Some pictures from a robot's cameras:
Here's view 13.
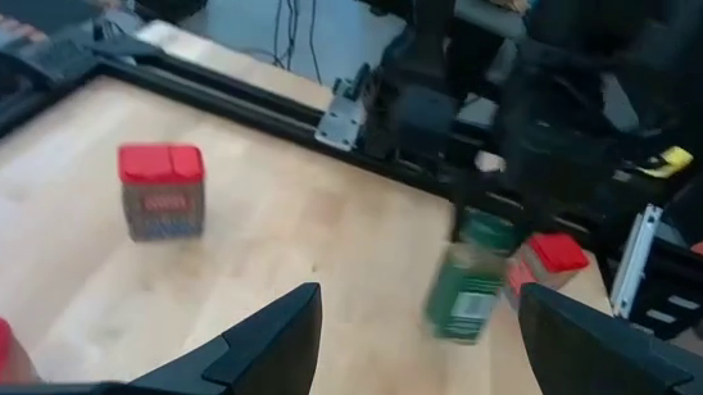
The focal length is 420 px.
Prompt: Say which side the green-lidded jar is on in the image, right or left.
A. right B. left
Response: A

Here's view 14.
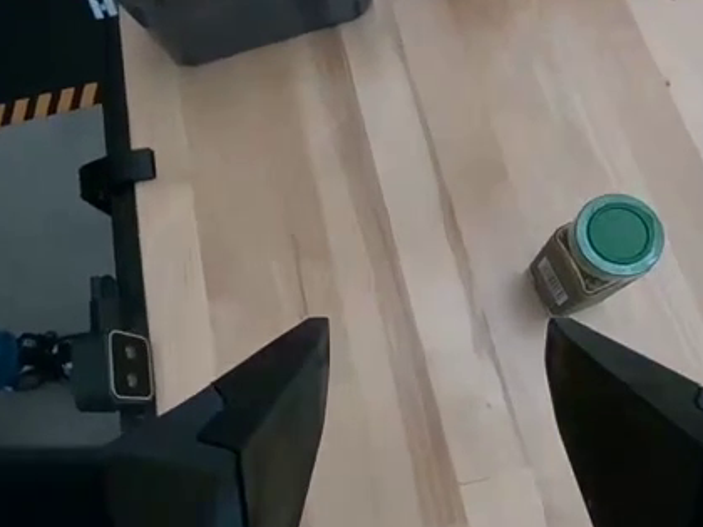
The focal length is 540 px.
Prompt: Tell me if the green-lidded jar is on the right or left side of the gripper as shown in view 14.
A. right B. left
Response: A

